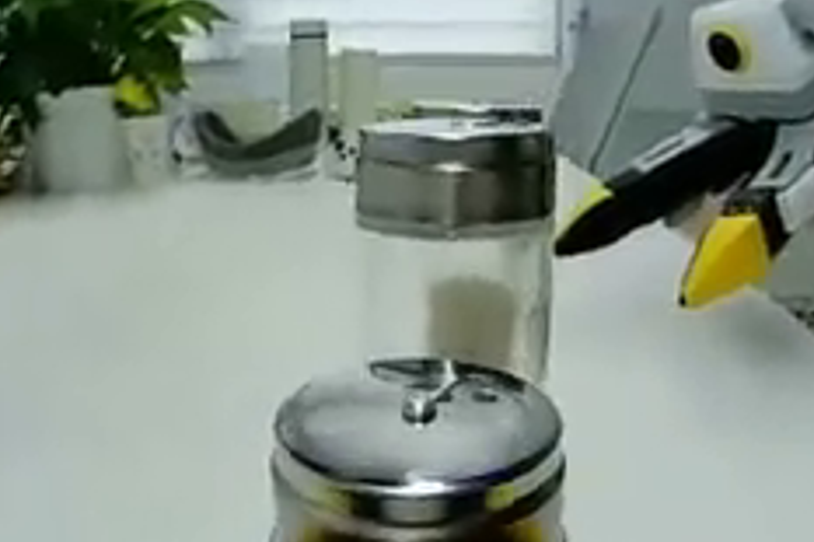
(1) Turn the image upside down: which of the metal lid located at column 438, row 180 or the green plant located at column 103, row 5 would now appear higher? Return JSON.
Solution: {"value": "the metal lid"}
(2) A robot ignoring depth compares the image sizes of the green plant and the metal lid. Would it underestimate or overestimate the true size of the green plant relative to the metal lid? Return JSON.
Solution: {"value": "underestimate"}
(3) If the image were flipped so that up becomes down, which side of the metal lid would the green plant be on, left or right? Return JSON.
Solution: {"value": "left"}
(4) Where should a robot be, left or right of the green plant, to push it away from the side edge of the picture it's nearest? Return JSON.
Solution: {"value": "left"}
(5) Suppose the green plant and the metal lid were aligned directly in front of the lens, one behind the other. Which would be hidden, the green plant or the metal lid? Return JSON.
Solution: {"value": "the green plant"}
